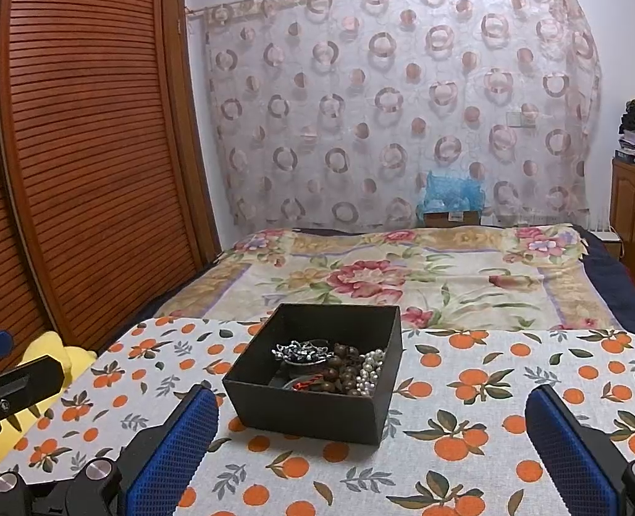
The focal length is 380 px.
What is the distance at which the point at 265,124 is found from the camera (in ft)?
7.21

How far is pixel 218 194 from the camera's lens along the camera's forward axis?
2.42 metres

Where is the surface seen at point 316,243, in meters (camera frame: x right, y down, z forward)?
(-0.004, -0.058, 1.537)

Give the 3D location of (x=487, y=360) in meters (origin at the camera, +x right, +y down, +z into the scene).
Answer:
(0.163, 0.099, 0.333)

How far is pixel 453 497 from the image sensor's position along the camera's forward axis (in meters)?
0.21

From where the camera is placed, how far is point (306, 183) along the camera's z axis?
226.1cm

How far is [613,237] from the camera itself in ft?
5.41

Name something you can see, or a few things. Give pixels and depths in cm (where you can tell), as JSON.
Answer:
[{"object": "yellow plush toy", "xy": [41, 343]}, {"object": "black open box", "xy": [306, 415], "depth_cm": 27.6}, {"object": "slatted wooden wardrobe", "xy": [65, 146], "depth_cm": 86.9}, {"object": "orange-print cloth", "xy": [473, 479], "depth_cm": 22.0}]

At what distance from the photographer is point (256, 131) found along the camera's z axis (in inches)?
87.54

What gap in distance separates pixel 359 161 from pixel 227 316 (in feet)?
4.51

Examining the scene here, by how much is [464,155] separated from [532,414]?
2.09 metres

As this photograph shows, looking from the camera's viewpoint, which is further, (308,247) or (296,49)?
(296,49)

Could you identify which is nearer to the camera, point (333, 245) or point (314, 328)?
point (314, 328)

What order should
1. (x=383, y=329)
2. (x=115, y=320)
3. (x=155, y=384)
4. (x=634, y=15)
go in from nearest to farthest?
(x=383, y=329) < (x=155, y=384) < (x=115, y=320) < (x=634, y=15)

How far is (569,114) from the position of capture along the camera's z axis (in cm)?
161.4

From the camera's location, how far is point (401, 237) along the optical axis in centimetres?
145.0

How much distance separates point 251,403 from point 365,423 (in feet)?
0.32

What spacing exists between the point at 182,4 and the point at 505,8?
1.92 metres
